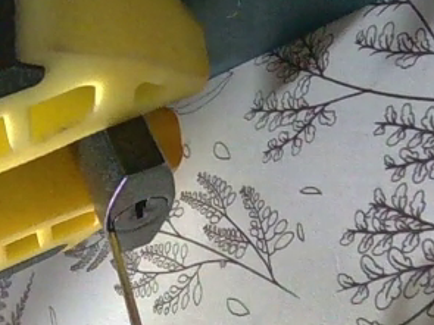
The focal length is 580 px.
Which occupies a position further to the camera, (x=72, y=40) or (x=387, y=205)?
(x=387, y=205)

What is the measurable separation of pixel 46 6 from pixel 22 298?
137 millimetres

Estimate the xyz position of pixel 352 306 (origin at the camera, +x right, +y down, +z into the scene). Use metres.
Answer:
(0.022, 0.024, 0.098)

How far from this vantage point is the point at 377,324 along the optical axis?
93 millimetres

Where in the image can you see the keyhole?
(139,213)

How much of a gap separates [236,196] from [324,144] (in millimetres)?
24

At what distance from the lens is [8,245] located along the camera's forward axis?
11.0cm

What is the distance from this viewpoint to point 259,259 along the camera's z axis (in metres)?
0.116

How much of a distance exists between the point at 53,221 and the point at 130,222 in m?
0.019

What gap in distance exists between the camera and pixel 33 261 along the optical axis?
128mm

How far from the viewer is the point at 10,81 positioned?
0.224ft

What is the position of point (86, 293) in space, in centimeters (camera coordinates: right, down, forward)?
(-3.7, 3.7, 15.7)

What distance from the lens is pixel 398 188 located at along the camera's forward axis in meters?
0.099

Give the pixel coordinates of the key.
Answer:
(132, 309)

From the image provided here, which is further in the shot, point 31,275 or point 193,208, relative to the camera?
point 31,275

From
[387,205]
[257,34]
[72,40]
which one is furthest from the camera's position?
[257,34]

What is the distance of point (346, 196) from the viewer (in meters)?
0.106

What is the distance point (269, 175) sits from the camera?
12.1 centimetres

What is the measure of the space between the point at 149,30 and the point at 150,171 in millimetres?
22
